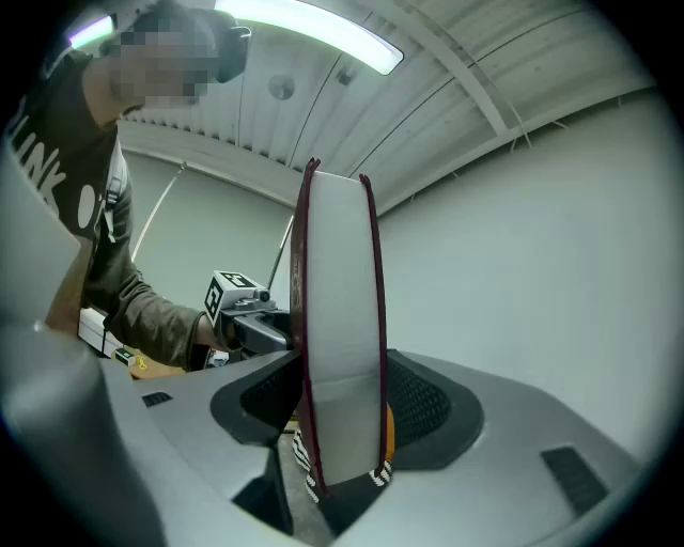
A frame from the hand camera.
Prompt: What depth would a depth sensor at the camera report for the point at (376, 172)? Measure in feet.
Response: 5.5 feet

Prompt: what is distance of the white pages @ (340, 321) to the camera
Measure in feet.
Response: 0.3 feet

